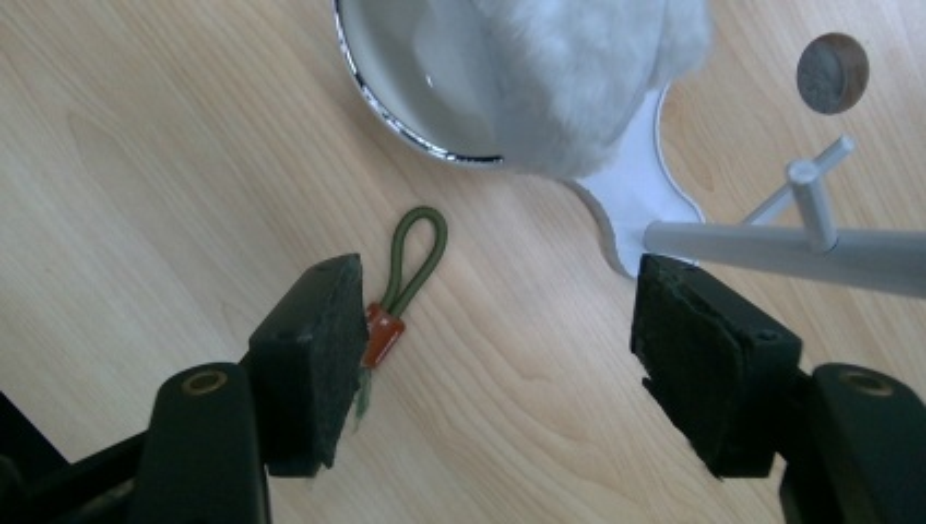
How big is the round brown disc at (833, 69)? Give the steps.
Physical size ~ 4.9 cm
Opposite edges: (833, 33), (833, 114)
Size in the image = 114 - 33 = 81 px
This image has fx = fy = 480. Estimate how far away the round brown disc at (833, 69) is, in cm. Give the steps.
Distance from the camera = focal length * physical size / size in the image = 480 * 4.9 / 81 = 29.0 cm
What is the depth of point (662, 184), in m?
0.28
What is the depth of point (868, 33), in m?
0.29
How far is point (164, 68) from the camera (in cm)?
25.5
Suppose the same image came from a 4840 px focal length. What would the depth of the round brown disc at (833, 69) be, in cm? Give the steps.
Distance from the camera = focal length * physical size / size in the image = 4840 * 4.9 / 81 = 292.8 cm
